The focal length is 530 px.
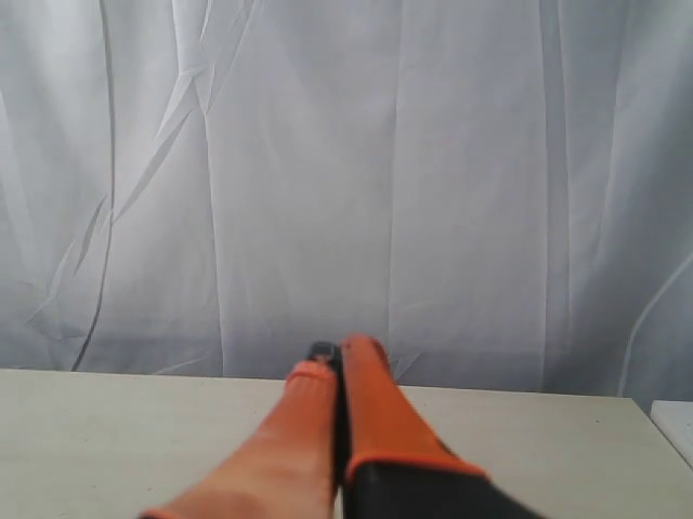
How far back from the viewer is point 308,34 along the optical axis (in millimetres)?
646

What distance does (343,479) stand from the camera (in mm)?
101

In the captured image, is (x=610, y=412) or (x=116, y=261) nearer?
(x=610, y=412)

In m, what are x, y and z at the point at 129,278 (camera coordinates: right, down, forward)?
(-0.305, 0.056, 0.760)

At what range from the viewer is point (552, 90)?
0.659m

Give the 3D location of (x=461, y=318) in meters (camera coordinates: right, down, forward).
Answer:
(0.165, 0.113, 0.756)

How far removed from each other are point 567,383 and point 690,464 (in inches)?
8.14

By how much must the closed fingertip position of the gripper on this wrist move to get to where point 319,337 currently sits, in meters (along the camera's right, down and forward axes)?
(-0.036, 0.112, 0.654)

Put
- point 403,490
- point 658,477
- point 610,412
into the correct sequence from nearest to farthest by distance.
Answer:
point 403,490, point 658,477, point 610,412

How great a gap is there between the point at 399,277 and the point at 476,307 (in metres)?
0.119

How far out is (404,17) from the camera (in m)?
0.637

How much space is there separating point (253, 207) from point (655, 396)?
0.639 m

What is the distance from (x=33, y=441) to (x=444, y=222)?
54.3 cm

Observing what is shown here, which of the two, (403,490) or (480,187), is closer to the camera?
(403,490)

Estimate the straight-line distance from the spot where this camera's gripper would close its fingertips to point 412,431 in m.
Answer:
0.041

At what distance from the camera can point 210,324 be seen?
77.6 cm

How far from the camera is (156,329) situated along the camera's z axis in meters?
0.782

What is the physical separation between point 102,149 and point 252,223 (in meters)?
0.215

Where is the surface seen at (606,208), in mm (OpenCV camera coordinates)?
(342, -40, 702)

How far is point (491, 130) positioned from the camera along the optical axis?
676 mm

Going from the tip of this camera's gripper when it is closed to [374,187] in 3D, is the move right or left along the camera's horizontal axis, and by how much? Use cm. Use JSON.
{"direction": "right", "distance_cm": 3.9}

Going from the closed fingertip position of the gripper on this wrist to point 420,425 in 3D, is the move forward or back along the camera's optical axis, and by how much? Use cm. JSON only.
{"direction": "back", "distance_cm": 3.6}

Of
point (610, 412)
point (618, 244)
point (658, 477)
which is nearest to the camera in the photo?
point (658, 477)

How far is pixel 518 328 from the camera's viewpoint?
0.757 meters

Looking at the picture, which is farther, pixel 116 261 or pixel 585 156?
pixel 116 261

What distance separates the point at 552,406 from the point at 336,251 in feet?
1.118

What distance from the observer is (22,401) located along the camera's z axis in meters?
0.646
